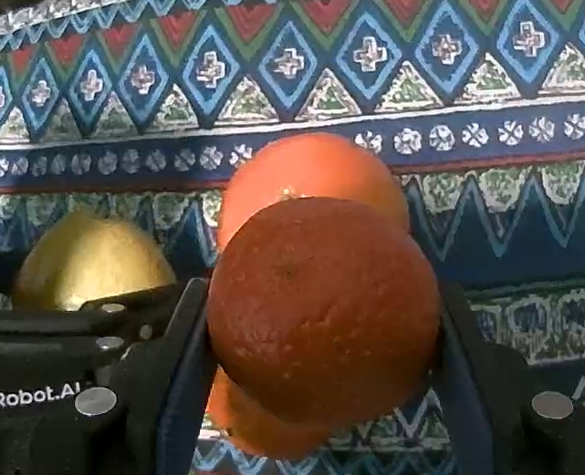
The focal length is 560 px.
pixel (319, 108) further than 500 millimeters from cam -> no
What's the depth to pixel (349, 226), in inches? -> 4 inches
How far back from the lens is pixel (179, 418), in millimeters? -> 86 millimeters
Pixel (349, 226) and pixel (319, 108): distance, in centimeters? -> 15 centimeters
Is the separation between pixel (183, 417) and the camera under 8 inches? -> yes
